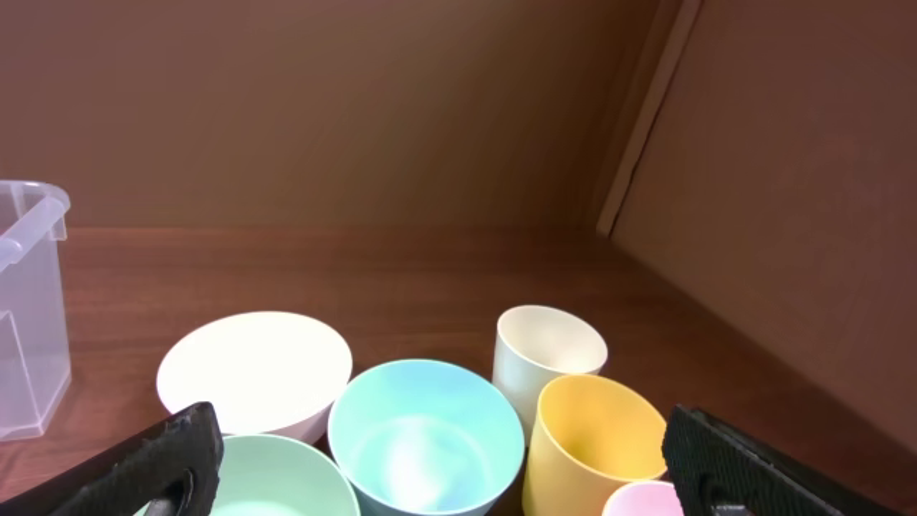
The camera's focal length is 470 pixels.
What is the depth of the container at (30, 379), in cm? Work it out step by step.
True span ≈ 15.8 cm
Opposite edges: (35, 182), (35, 436)
Span in pixels = 436 - 182 = 254 px
Distance from the camera = focal length * true span / span in pixels = 470 * 15.8 / 254 = 29.2 cm
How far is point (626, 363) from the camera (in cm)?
45.9
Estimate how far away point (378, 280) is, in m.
0.524
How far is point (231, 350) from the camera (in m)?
0.343
